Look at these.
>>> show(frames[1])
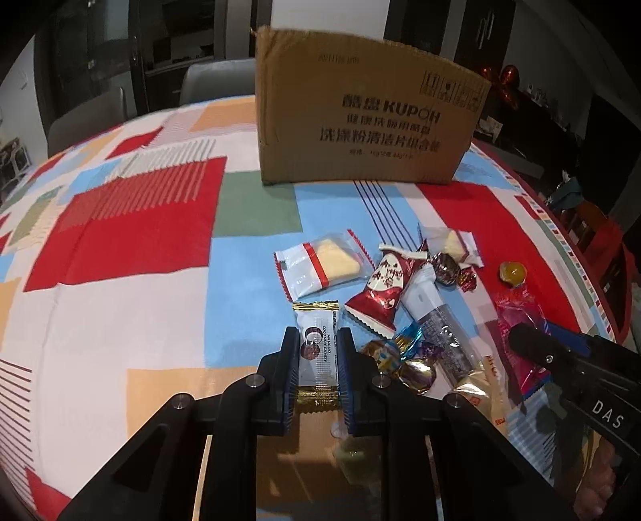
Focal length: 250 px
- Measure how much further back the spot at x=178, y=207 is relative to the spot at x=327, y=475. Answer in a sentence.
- The depth gap between the spot at x=327, y=475 and the farther spot at x=178, y=207 is 10.5cm.
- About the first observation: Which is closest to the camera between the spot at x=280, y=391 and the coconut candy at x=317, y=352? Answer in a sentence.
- Between the spot at x=280, y=391 and the coconut candy at x=317, y=352, the one more in the foreground is the spot at x=280, y=391.
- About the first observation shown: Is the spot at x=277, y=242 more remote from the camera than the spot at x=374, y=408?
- Yes.
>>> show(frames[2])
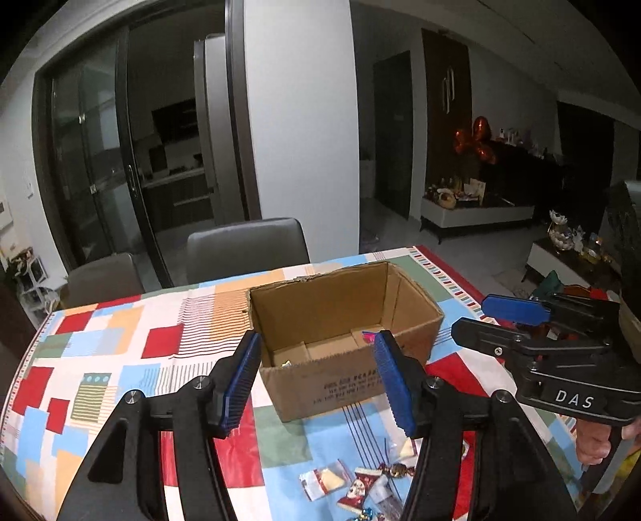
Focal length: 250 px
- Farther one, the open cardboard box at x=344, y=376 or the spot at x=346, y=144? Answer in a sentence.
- From the camera's viewpoint, the farther of the open cardboard box at x=344, y=376 and the spot at x=346, y=144 is the spot at x=346, y=144.
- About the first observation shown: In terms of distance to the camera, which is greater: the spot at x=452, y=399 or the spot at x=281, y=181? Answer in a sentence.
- From the camera's viewpoint, the farther of the spot at x=452, y=399 and the spot at x=281, y=181 is the spot at x=281, y=181.
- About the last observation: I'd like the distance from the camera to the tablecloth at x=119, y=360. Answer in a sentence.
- Relative to the camera, the tablecloth at x=119, y=360 sits at a depth of 39.2cm.
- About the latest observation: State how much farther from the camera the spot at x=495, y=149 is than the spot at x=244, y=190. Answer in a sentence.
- The spot at x=495, y=149 is farther from the camera than the spot at x=244, y=190 by 78.5cm.
